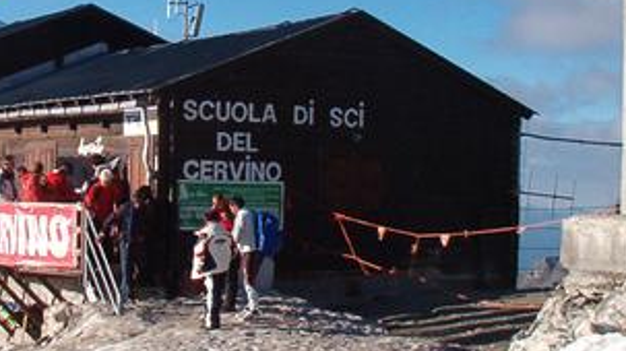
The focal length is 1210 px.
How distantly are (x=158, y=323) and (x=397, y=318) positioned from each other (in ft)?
12.5

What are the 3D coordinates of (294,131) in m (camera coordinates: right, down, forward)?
(-0.33, -0.78, 21.25)

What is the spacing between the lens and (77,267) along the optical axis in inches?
653

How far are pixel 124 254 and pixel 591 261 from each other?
6.32 metres

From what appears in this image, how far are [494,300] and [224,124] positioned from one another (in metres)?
5.17

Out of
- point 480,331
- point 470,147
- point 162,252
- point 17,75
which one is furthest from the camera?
point 17,75

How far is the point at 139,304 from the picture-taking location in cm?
1672

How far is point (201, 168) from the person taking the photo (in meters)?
19.7

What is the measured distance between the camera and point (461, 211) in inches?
928

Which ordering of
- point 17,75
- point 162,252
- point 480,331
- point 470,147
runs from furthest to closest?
1. point 17,75
2. point 470,147
3. point 162,252
4. point 480,331

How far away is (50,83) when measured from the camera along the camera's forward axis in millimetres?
25698

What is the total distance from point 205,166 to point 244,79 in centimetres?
176

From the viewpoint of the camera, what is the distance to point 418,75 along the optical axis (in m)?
23.1

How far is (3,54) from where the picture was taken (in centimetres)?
2952

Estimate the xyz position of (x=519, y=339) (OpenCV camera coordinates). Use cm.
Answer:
(197, 157, 1200)

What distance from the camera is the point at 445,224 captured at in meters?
23.4

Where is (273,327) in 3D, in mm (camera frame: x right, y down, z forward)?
(-496, 1887, 15154)

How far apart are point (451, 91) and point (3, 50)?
12063 mm

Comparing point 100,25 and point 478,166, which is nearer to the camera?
point 478,166

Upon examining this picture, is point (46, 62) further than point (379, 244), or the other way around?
point (46, 62)

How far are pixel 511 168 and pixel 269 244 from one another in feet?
26.1

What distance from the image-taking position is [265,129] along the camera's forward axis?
68.3ft

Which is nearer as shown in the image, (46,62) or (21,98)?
(21,98)
